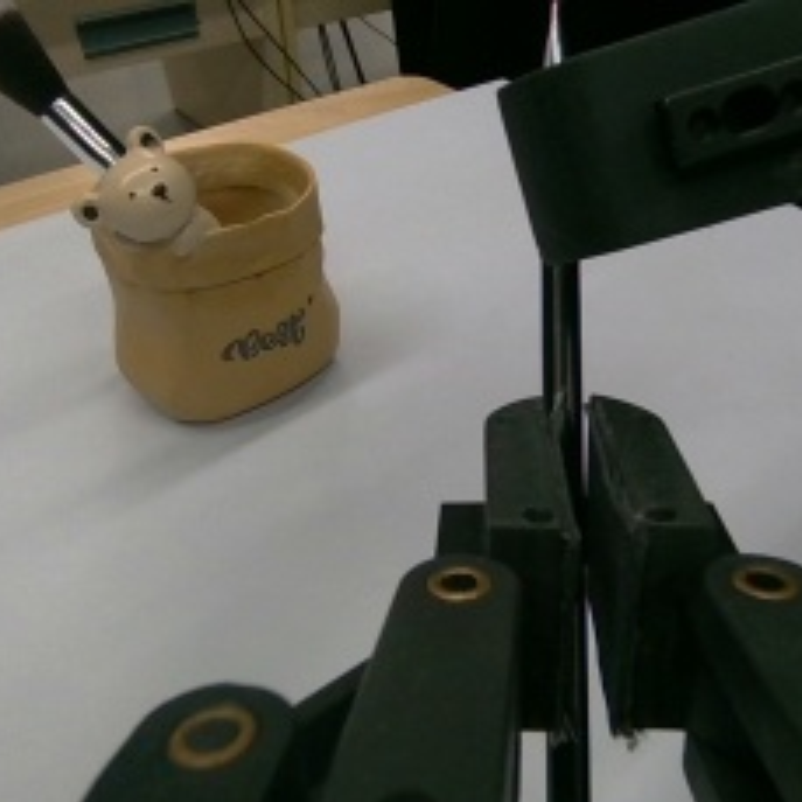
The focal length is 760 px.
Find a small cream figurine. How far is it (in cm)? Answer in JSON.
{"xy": [141, 204], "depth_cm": 22.0}
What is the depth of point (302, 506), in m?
0.261
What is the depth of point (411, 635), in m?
0.061
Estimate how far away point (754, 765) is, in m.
0.066
